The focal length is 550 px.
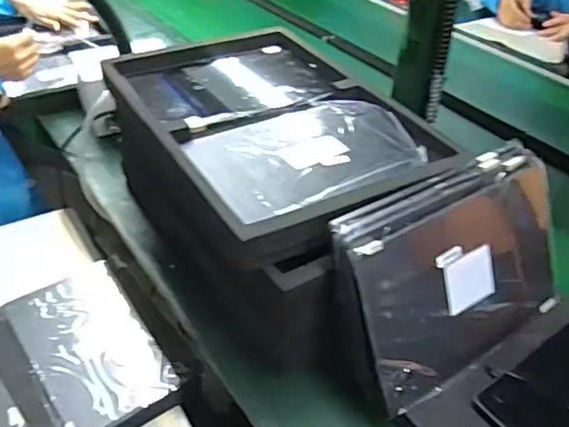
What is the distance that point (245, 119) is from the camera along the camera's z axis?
66.3 cm

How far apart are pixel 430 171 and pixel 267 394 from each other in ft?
0.914

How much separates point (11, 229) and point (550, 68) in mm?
1191

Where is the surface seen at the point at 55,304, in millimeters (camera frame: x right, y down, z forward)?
(-317, 126, 764)

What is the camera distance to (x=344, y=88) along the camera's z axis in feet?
2.323

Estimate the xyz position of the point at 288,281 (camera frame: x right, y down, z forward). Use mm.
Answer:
(4, 60, 490)

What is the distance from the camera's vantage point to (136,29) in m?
1.242

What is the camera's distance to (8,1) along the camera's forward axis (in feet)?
3.879

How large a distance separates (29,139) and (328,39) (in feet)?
2.292

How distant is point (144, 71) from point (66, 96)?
14.62 inches

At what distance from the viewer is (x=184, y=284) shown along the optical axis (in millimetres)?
669

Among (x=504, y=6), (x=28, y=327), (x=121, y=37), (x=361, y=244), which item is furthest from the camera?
(x=504, y=6)

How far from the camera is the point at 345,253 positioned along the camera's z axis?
464 mm

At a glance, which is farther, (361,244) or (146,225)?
(146,225)

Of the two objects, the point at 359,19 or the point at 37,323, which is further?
the point at 359,19

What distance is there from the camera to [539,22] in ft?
4.674

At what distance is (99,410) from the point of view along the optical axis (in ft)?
2.060

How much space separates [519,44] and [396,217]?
1151 millimetres

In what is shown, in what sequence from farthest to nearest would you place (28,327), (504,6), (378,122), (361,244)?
(504,6), (28,327), (378,122), (361,244)

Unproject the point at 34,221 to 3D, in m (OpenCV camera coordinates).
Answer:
(-0.420, 0.013, 0.930)

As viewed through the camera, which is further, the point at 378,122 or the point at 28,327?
the point at 28,327

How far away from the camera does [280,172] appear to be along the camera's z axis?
579 mm

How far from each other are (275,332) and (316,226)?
0.383 ft
